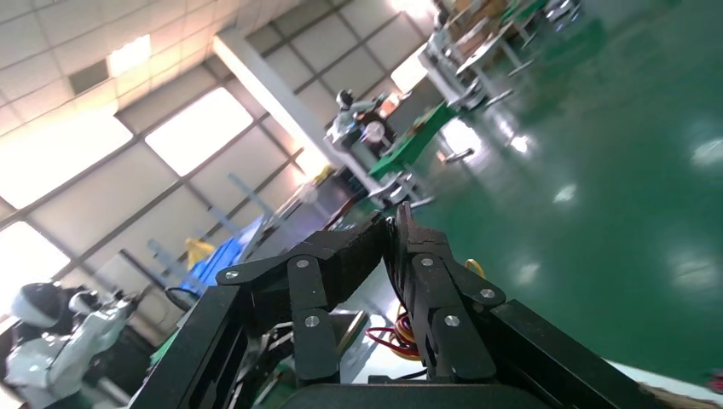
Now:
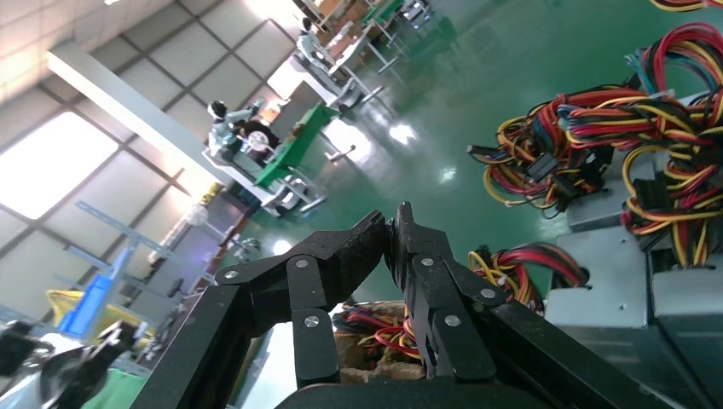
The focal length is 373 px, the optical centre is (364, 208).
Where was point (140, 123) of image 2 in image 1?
[276, 104]
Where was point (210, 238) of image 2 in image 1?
[316, 217]
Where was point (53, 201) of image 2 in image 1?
[197, 163]
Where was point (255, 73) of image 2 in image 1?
[380, 65]
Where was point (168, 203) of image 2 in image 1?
[285, 178]
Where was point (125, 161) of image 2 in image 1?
[257, 135]
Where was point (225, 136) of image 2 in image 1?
[348, 125]
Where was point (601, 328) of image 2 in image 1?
out of view
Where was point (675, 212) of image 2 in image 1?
out of view
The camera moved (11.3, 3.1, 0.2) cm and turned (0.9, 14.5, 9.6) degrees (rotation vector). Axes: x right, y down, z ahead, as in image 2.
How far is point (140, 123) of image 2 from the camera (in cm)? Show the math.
In image 1: (276, 104)
Lens distortion: small
With the camera's turn undone = (276, 104) rotated by (-0.9, -14.5, -9.6) degrees = (150, 126)
Disparity in x = 150 − 140 = 10 px
Pixels from centre = 150 − 364 = -214 px
Depth = (focal length × move right − pixels from centre × move ahead) ÷ disparity = (373 × 11.3 − (-214) × 0.2) ÷ 10 = (4214.9 − (-42.8)) ÷ 10 = 4257.7 ÷ 10 = 425.8 cm
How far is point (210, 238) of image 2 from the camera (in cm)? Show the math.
In image 1: (316, 217)
Lens distortion: small
With the camera's turn undone = (316, 217) rotated by (-0.9, -14.5, -9.6) degrees = (218, 240)
Disparity in x = 218 − 210 = 8 px, too small to triangulate
Depth by eye ≈ 497.7 cm
